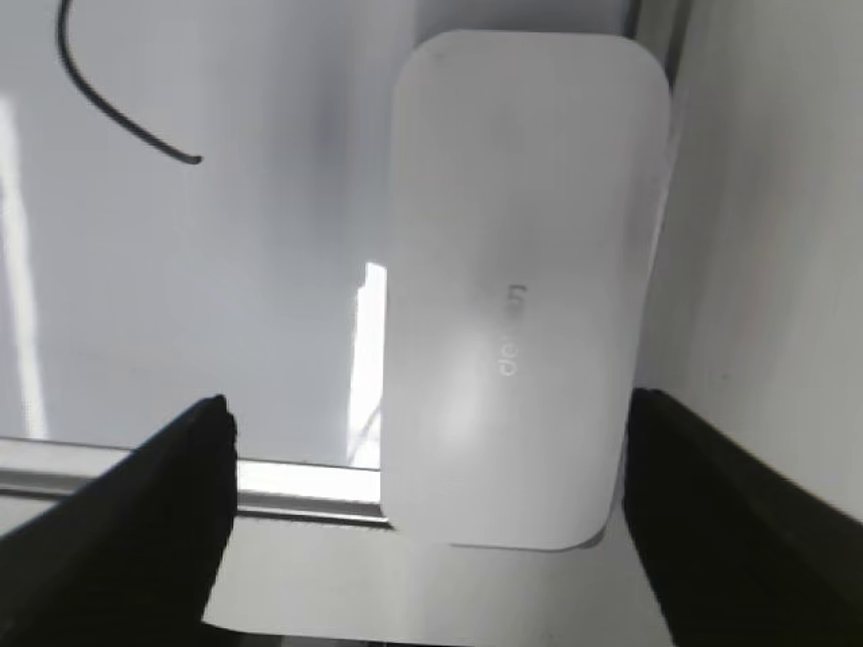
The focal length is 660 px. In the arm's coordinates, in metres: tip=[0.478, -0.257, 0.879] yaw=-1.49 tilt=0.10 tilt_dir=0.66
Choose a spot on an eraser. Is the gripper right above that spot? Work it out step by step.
Eraser: at (521, 285)
Where the gripper would land: (435, 331)
Error right in the picture ≈ 0.021 m
Error up in the picture ≈ 0.012 m
Picture right, in the arm's axes = (cos(yaw), sin(yaw)) = (cos(-1.49), sin(-1.49)) = (0.081, -0.997)
Picture up, in the arm's axes = (-sin(yaw), cos(yaw)) = (0.997, 0.081)
Move = error right × picture right + error up × picture up = 0.021 × (0.081, -0.997) + 0.012 × (0.997, 0.081) = (0.014, -0.020) m
Goal = tip + move = (0.478, -0.257) + (0.014, -0.020) = (0.492, -0.277) m
Distance to move = √(0.014² + (-0.020)²) = 0.024 m
Lined up (within 0.02 m)? 0.024 ≥ 0.02, so no
